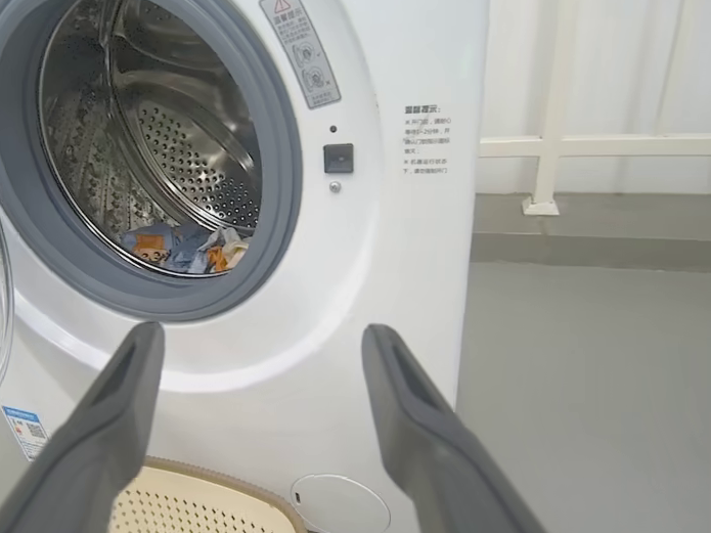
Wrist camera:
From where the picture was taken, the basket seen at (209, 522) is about 20 inches away.
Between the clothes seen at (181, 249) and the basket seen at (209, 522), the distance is 13 inches.
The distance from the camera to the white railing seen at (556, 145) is 43 inches.
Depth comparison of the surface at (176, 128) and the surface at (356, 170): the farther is the surface at (176, 128).
